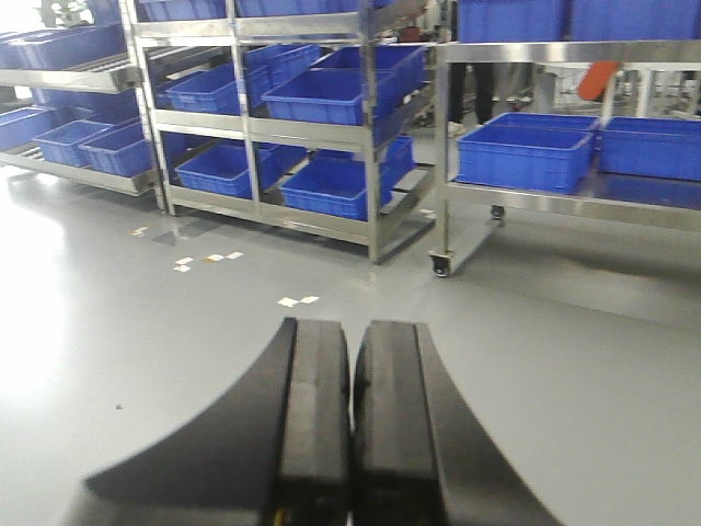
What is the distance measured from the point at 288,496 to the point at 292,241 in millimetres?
2406

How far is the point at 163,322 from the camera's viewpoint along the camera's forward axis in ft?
6.129

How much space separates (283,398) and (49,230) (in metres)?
3.043

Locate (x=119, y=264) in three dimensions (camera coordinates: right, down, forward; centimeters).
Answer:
(-94.0, 10.2, 233.4)

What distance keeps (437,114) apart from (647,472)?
1216mm

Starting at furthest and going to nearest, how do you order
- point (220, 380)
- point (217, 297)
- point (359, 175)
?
point (359, 175) → point (217, 297) → point (220, 380)

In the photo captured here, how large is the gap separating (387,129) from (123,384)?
1304mm

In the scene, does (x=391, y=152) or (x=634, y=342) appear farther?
(x=391, y=152)

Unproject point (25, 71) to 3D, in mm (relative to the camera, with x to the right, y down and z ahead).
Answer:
(-1704, -923, 2962)

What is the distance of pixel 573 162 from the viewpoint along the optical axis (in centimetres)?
178.9

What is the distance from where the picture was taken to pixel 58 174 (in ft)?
10.358

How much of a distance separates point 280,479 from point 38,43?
3.342m

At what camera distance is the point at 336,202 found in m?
2.199

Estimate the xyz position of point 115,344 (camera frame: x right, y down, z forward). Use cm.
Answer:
(-72.1, 33.6, 175.7)

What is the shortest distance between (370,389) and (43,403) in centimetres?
169.1

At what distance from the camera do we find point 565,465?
3.943 feet

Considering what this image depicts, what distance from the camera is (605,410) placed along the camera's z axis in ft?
4.455

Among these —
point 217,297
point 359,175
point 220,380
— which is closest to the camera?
point 220,380

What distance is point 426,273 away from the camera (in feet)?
6.896

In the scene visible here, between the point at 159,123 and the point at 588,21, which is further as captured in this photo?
the point at 159,123

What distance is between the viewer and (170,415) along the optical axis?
4.674ft

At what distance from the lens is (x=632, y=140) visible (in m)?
1.912

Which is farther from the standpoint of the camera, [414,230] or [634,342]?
[414,230]
